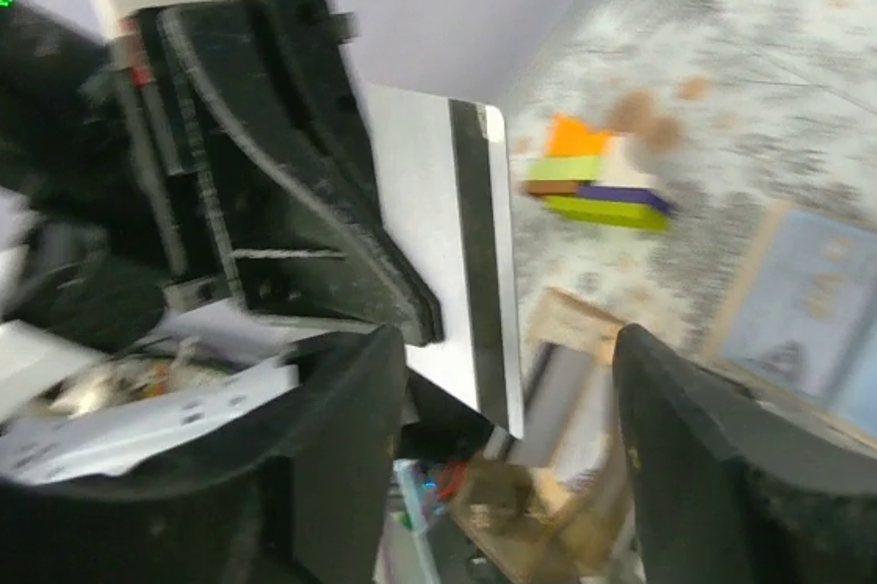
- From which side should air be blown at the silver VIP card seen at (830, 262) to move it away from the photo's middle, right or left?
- Left
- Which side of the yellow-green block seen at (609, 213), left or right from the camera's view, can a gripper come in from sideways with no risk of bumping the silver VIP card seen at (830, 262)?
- Left
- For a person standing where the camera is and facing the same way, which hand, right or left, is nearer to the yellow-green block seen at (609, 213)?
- Right
